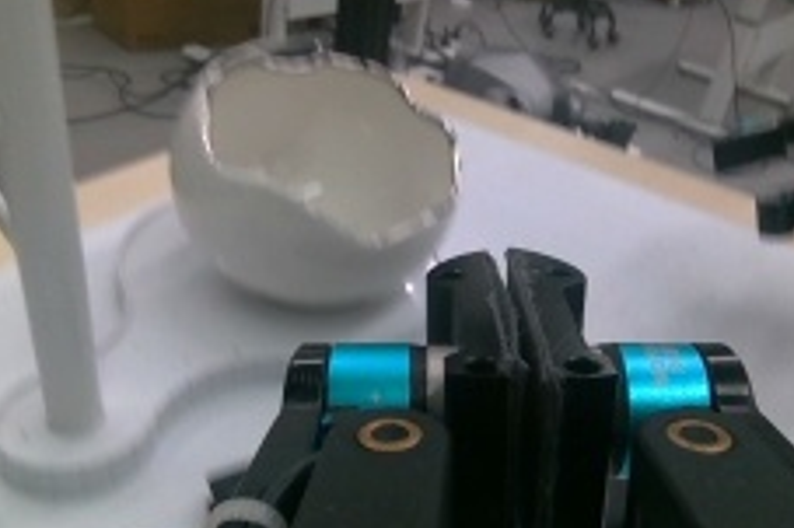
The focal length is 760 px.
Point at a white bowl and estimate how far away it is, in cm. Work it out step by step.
Pixel: (313, 162)
Edge pixels: (171, 172), (454, 186)
Apparent span = sqrt((454 - 171)^2 + (186 - 172)^2) = 283 px
Physical span ≈ 13.3 cm
Depth = focal length * physical span / apparent span = 760 * 13.3 / 283 = 35.7 cm
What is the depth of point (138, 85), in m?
2.113
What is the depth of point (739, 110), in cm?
299.3
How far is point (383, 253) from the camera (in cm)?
32.7
